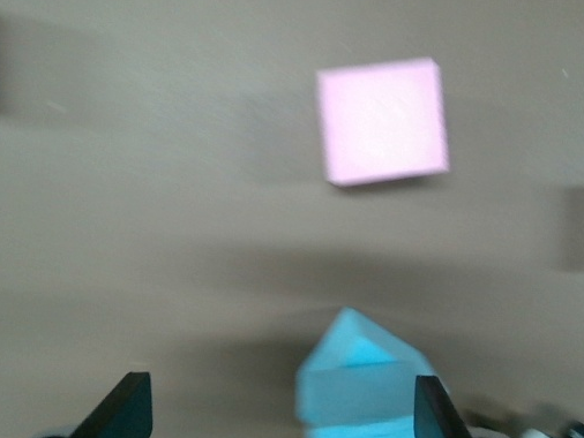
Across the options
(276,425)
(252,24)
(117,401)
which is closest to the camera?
(117,401)

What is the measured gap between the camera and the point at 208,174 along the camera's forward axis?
302 mm

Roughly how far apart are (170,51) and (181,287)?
0.158m

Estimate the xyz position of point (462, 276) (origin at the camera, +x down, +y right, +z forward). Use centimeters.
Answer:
(4.0, 11.9, 30.6)

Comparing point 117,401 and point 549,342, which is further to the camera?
point 549,342

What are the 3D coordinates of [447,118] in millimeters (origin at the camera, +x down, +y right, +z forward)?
(-68, 105, 297)

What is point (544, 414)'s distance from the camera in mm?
314

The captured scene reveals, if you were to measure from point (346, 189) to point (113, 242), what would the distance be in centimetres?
16.1

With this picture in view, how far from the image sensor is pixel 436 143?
9.45 inches

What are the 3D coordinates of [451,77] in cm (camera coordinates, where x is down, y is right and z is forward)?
(-9.5, 10.8, 29.5)

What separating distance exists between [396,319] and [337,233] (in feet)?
0.242

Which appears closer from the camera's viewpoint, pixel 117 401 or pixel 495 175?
pixel 117 401

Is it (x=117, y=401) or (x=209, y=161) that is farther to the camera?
(x=209, y=161)

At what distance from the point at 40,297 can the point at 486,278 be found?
0.306 m

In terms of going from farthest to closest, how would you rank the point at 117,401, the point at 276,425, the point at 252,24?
the point at 276,425 → the point at 252,24 → the point at 117,401

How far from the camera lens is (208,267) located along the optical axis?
307 mm

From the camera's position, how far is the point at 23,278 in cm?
30.9

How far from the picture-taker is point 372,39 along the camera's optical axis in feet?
0.963

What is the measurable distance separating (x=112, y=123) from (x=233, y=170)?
0.279 feet

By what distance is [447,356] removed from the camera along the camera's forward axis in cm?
31.1

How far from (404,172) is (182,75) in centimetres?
16.0

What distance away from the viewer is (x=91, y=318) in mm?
311

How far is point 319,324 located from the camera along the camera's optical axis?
310 millimetres
